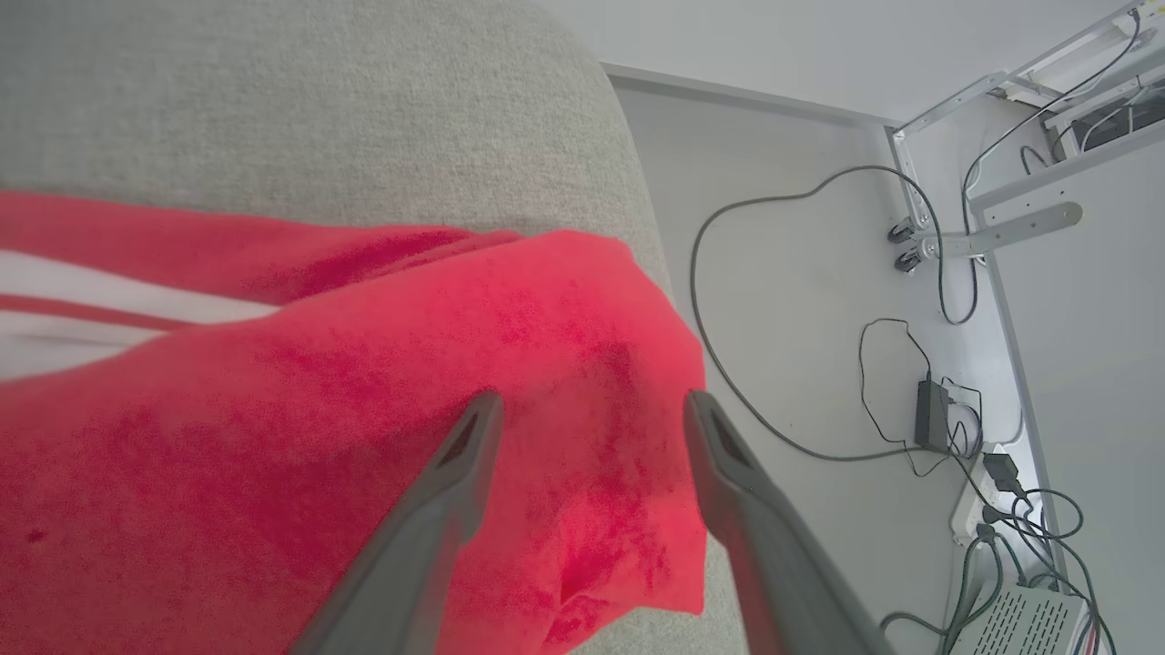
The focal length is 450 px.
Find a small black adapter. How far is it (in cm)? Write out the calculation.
Pixel: (932, 438)
Edge pixels: (932, 380), (932, 449)
Span in pixels = 449 - 380 = 69 px
True span ≈ 10.8 cm
Depth = focal length * true span / span in pixels = 450 * 10.8 / 69 = 70.4 cm
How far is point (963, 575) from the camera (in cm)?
66.7
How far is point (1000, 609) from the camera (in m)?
0.708
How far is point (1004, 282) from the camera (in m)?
0.799
